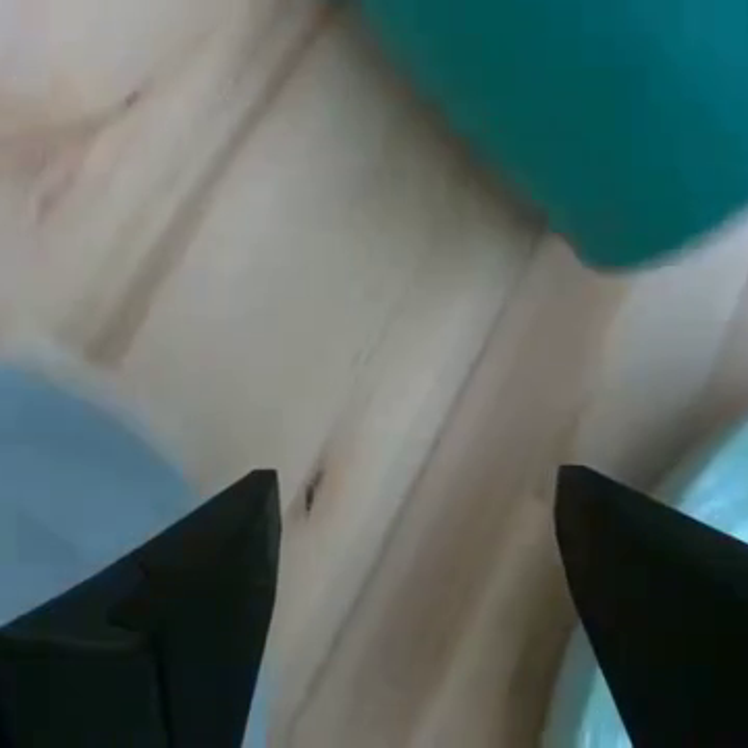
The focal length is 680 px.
EE-frame vertical error the teal cup at 643,107 (cm): up: 6.1
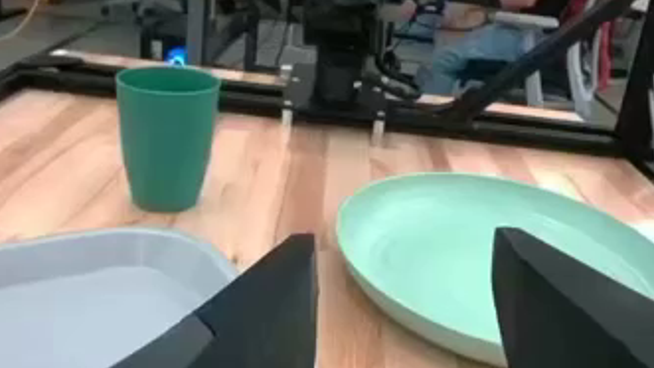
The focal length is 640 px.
EE-frame vertical error the tray at 28,311 (cm): down: 16.0
